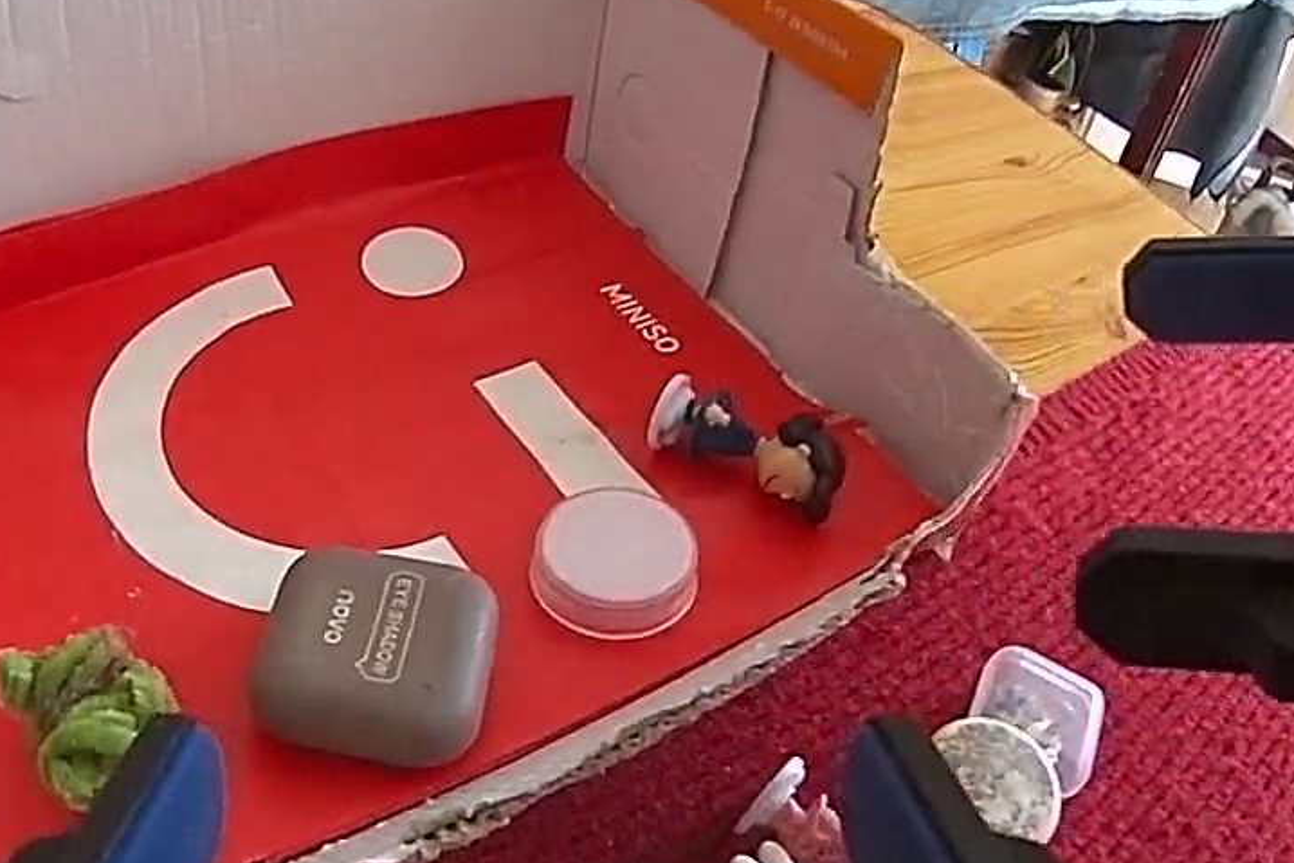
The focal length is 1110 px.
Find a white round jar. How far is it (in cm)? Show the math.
Location: (610, 561)
Opposite edges: (530, 554), (697, 573)
Size in the image = √((697 - 530)² + (573 - 554)²) = 168 px
Real size ≈ 4.0 cm
Distance = focal length × real size / size in the image = 1110 × 4.0 / 168 = 26.4 cm
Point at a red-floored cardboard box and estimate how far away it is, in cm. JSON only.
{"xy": [164, 63], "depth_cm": 30.1}
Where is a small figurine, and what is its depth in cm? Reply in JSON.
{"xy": [770, 456], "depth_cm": 28.3}
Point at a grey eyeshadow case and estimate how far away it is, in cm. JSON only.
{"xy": [368, 654], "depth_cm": 22.4}
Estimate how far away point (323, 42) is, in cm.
32.5
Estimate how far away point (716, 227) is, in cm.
35.3
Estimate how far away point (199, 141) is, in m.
0.323
